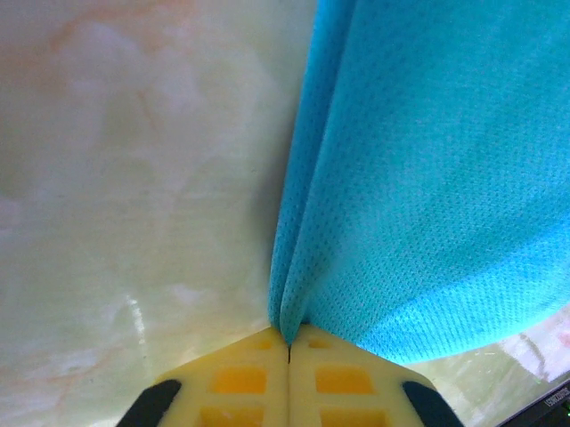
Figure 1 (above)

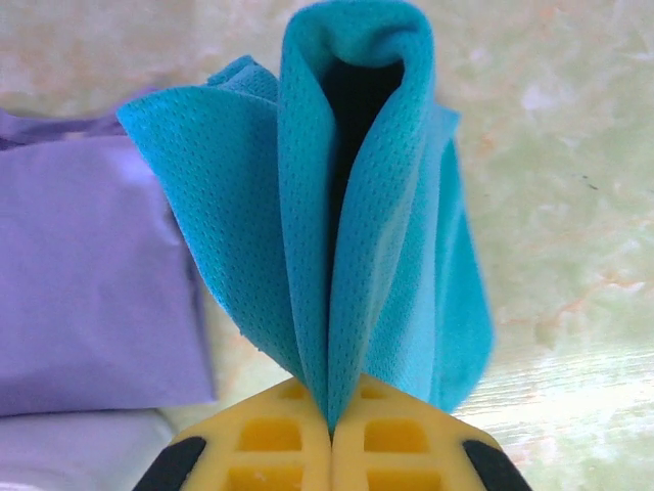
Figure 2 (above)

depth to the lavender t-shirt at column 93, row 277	27 cm
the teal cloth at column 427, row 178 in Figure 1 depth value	9 cm
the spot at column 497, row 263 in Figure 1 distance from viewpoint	12 cm
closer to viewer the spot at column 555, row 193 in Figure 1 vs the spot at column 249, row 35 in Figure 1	The spot at column 249, row 35 in Figure 1
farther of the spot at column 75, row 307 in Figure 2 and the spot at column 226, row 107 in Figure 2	The spot at column 75, row 307 in Figure 2
